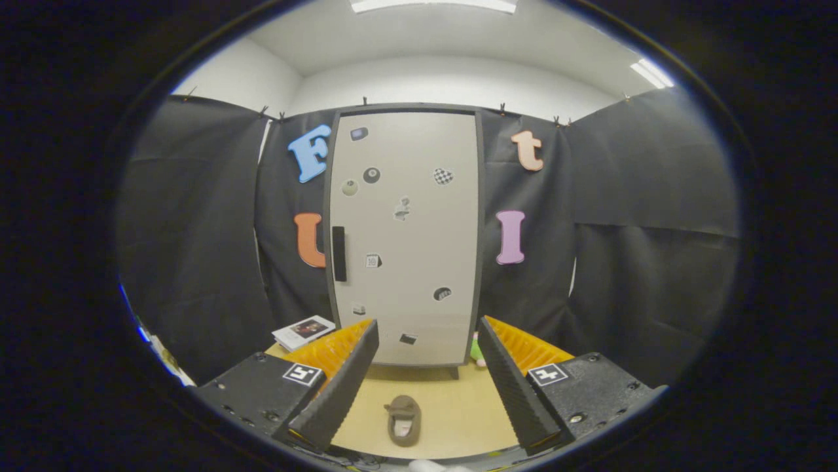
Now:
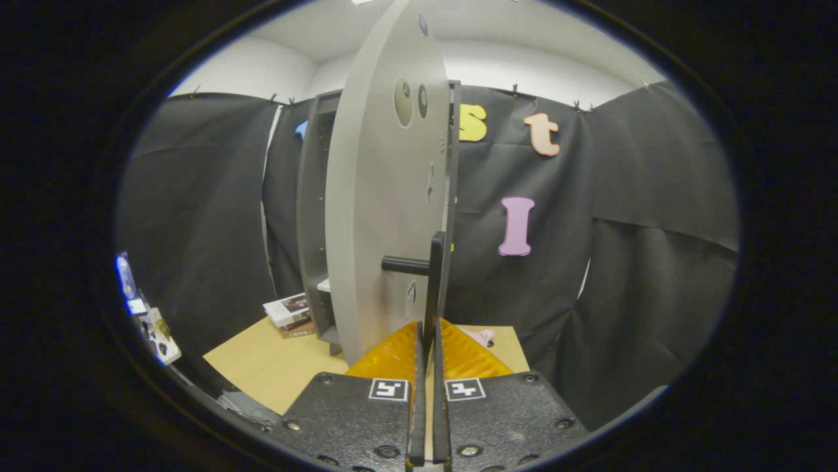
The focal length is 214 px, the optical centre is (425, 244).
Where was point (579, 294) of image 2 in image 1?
[569, 292]
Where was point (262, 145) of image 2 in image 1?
[252, 162]
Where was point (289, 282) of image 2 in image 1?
[288, 308]
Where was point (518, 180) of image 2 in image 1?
[508, 195]
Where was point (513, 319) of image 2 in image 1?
[515, 321]
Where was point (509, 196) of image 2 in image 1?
[502, 211]
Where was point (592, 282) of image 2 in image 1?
[580, 280]
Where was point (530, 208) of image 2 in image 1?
[521, 220]
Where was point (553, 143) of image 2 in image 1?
[537, 159]
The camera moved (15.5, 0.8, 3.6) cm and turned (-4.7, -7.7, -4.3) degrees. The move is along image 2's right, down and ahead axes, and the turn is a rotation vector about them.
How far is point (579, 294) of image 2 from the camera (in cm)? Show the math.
Match in image 1: (569, 292)
Lens distortion: too large to triangulate
Depth: about 95.4 cm
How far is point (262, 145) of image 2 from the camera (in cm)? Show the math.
Match in image 1: (252, 162)
Lens distortion: too large to triangulate
Depth: about 85.4 cm
